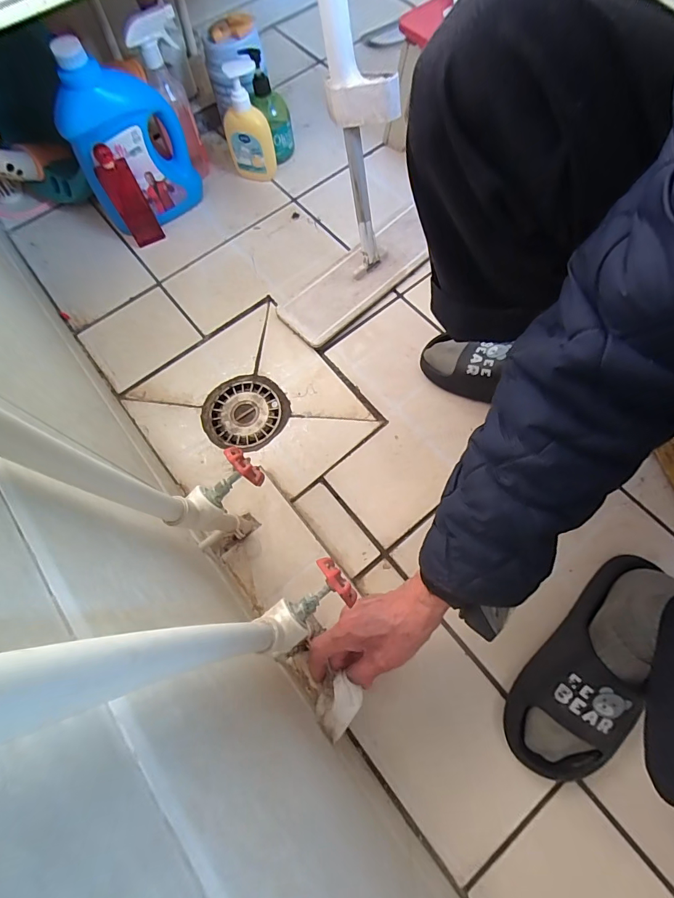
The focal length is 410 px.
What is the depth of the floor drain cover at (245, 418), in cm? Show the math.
Edges: (200, 413), (291, 413)
Actual span ~ 14.3 cm
Apparent span = 291 - 200 = 91 px
Depth = focal length * actual span / apparent span = 410 * 14.3 / 91 = 64.4 cm
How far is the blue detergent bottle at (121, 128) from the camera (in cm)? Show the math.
Edges: (51, 40), (163, 237)
Actual span ~ 36.2 cm
Apparent span = sqrt((163 - 51)**2 + (237 - 40)**2) = 227 px
Depth = focal length * actual span / apparent span = 410 * 36.2 / 227 = 65.4 cm
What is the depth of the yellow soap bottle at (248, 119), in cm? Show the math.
Edges: (230, 60), (259, 181)
Actual span ~ 22.2 cm
Apparent span = sqrt((259 - 230)**2 + (181 - 60)**2) = 124 px
Depth = focal length * actual span / apparent span = 410 * 22.2 / 124 = 73.4 cm
